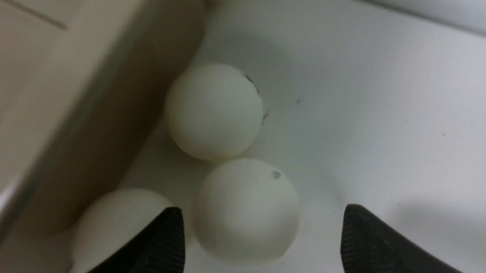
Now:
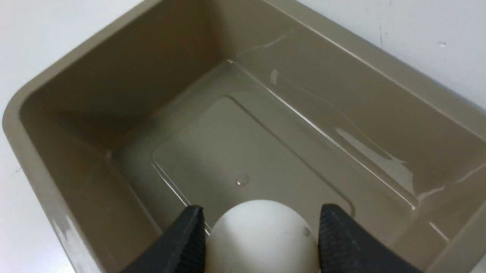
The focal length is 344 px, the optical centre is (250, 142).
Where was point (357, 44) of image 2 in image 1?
out of view
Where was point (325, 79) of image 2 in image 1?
out of view
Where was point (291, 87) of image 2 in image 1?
out of view
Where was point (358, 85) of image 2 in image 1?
out of view
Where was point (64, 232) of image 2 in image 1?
out of view
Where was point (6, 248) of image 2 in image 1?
out of view
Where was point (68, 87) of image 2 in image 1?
out of view
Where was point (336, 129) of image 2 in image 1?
out of view
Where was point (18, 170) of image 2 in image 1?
out of view
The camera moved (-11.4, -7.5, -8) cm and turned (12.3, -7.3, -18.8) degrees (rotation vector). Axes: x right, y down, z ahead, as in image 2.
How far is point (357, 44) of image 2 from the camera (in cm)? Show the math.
Same point in image 1: out of view, so can't triangulate
Estimated depth ≈ 24.7 cm
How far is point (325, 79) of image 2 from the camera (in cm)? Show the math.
Same point in image 1: out of view, so can't triangulate
Estimated depth ≈ 27.9 cm
